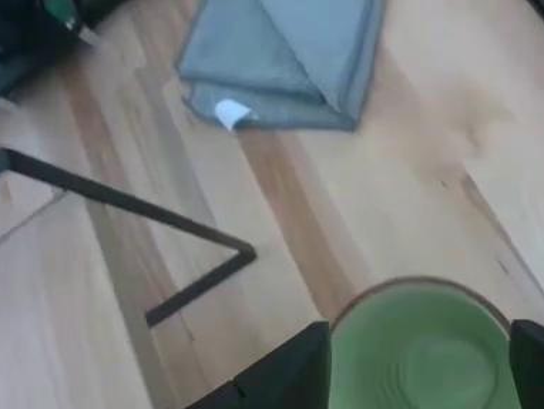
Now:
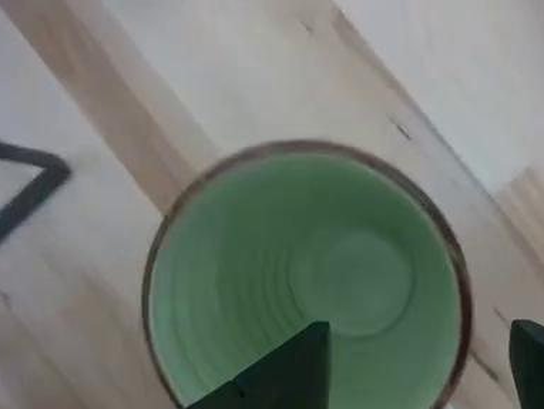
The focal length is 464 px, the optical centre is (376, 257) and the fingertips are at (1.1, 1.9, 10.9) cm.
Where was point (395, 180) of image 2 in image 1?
[489, 310]
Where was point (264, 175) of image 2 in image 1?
[400, 297]
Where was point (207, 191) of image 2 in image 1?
[361, 307]
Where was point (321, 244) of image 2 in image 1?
[429, 346]
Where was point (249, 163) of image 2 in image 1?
[392, 288]
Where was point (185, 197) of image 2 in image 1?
[346, 310]
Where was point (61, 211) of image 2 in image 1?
[245, 283]
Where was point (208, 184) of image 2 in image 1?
[363, 302]
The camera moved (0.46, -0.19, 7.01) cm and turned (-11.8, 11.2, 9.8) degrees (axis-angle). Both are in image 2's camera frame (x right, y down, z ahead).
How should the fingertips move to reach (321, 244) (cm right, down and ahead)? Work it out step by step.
Same point in image 1: (429, 346)
Lens distortion: small, but there's too little parallax to triangulate reliably
Depth by eye ≈ 21.1 cm
Right of the camera = (x - centre x) · depth / focal length = (321 - 376) · 21.1 / 464 = -2.5 cm
Down from the camera = (y - centre y) · depth / focal length = (244 - 257) · 21.1 / 464 = -0.6 cm
From the fingertips = (right, down, depth) - fingertips = (-2.5, -0.6, 21.1) - (1.1, 1.9, 10.9) = (-3.6, -2.5, 10.2) cm
Between the fingers? no
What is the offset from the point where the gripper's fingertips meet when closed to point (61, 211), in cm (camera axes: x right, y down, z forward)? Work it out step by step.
Same point in image 1: (245, 283)
Lens distortion: small
Without the rotation = (245, 283) rotated by (11.8, -11.2, -9.8) degrees = (138, 218)
Shift in x = 138 - 61 = 77 px
Pixels from centre = 138 - 376 = -238 px
Depth = (focal length · move right - pixels from centre · move ahead) / shift = (464 · 0.46 - (-238) · 7.01) / 77 = (213.44 - (-1668.38)) / 77 = 1881.82 / 77 = 24.4 cm
Right of the camera ≈ -16.7 cm
Down from the camera ≈ -2.5 cm
From the fingertips = (right, down, depth) - fingertips = (-16.7, -2.5, 24.4) - (1.1, 1.9, 10.9) = (-17.8, -4.4, 13.5) cm
Between the fingers? no
